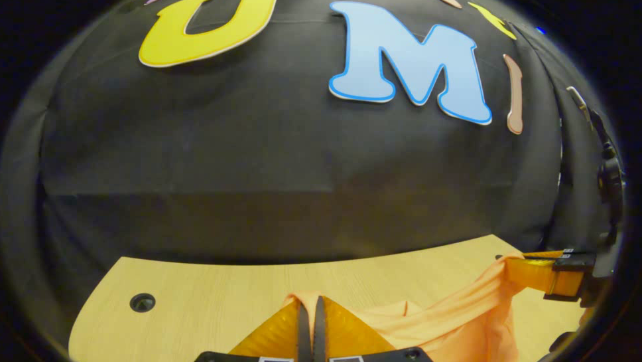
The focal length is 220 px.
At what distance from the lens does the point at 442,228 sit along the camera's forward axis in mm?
476

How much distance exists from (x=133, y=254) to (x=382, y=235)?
1.934 feet

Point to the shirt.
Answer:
(456, 326)

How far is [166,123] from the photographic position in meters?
0.288

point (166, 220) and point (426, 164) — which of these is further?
point (426, 164)

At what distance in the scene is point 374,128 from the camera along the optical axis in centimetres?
36.2

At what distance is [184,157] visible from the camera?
0.311m

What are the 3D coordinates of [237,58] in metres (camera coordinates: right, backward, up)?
(-0.138, -0.292, 0.248)

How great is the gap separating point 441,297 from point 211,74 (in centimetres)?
62.4

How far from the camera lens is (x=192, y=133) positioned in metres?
0.305

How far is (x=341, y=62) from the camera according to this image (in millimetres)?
329

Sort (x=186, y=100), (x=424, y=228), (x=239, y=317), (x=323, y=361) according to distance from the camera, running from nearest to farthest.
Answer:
1. (x=323, y=361)
2. (x=239, y=317)
3. (x=186, y=100)
4. (x=424, y=228)

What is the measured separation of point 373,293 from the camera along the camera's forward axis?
0.327m

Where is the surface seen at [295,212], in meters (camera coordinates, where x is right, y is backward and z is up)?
(-0.046, -0.375, -0.063)

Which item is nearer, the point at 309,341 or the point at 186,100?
the point at 309,341

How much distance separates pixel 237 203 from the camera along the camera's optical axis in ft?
1.148

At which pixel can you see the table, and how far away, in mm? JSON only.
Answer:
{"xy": [197, 306], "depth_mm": 245}

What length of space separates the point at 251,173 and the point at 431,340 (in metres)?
0.417

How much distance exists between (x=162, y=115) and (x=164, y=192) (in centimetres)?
16.3
